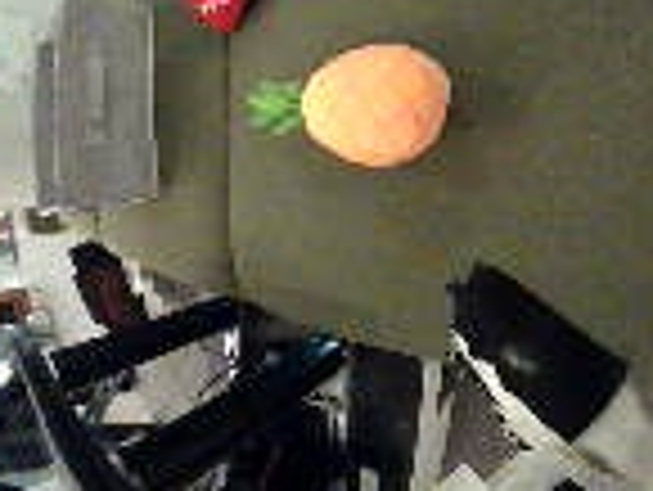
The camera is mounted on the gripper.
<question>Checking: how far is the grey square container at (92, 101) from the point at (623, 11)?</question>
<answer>627 mm</answer>
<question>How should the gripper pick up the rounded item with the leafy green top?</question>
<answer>Close the jaws gently around its rounded body rather than pulling on the green leaves.</answer>
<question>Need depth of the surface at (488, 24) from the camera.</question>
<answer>216 mm</answer>
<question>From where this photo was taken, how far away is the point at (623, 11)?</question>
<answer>153 mm</answer>
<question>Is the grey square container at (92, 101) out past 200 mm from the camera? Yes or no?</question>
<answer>yes</answer>
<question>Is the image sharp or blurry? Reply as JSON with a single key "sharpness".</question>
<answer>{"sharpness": "blurry"}</answer>
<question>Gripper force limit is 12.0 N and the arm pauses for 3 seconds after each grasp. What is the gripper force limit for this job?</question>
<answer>12.0 N</answer>
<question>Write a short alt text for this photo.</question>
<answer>A blurry wrist-camera view of an orange toy with green leaves on a dull olive-brown surface, with black gripper parts below.</answer>
